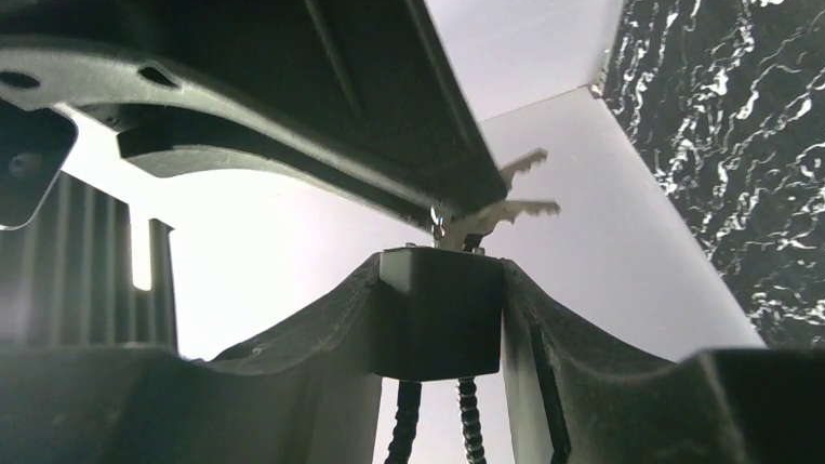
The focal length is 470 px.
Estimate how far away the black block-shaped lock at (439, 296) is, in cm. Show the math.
True size ≈ 3.1 cm
Endpoints: (432, 379), (443, 250)
Apparent size = √((443 - 432)² + (379 - 250)²) = 129 px
Depth = focal length × true size / apparent size = 470 × 3.1 / 129 = 11.3 cm
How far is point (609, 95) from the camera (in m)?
0.950
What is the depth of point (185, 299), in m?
0.924
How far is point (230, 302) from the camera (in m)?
0.912
